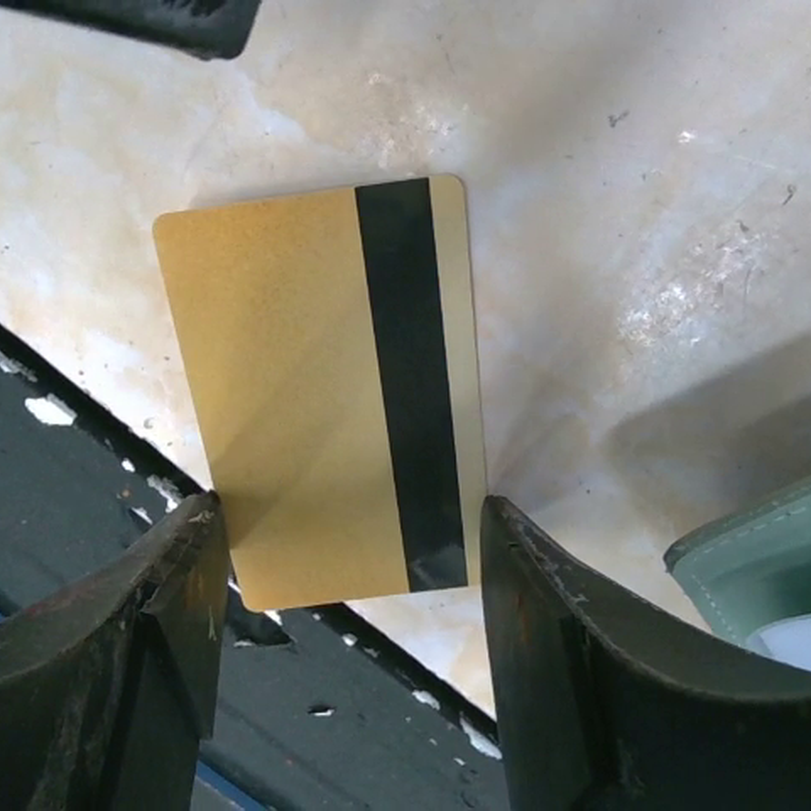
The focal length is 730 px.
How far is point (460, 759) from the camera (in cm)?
17.9
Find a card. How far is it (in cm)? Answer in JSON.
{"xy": [316, 279], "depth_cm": 13.4}
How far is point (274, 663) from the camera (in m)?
0.175
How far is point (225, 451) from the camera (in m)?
0.151
